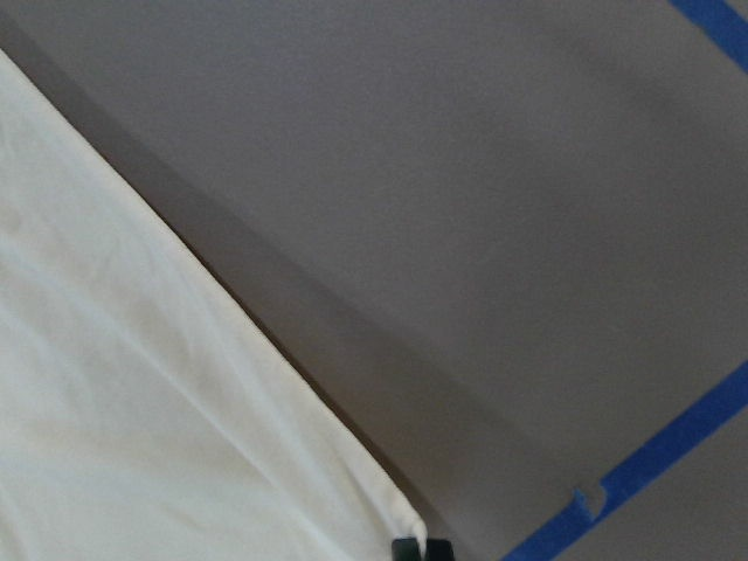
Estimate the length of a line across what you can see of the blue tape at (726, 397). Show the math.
True size ≈ 1.0 cm
Edge pixels: (625, 461), (644, 487)
Apparent size = √((644 − 625)² + (487 − 461)²) = 32 px
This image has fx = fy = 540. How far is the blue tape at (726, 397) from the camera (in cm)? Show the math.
Depth = focal length × true size ÷ apparent size = 540 × 1.0 ÷ 32 = 16.9 cm
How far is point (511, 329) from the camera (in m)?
0.176
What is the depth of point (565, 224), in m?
0.171
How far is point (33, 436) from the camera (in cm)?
21.3
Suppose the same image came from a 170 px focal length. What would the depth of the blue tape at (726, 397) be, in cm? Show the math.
Depth = focal length × true size ÷ apparent size = 170 × 1.0 ÷ 32 = 5.3 cm
